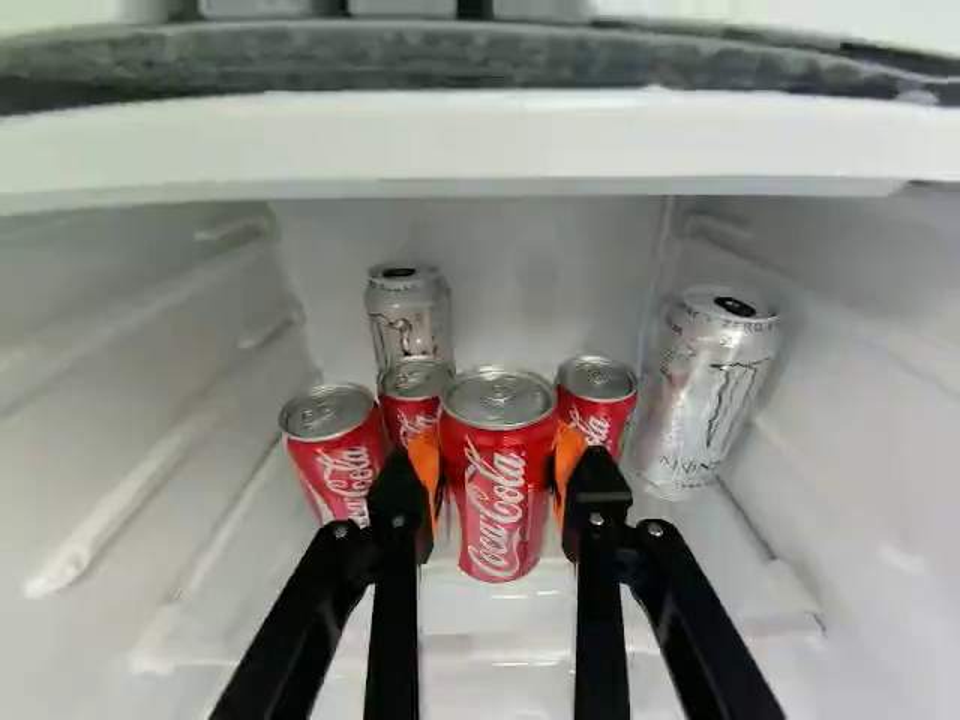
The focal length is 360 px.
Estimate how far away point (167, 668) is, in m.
0.189
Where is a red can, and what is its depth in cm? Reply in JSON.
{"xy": [498, 416], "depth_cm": 15.0}
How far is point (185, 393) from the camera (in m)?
0.231
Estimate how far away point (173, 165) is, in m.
0.078
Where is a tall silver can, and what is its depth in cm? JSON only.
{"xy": [711, 356], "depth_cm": 20.8}
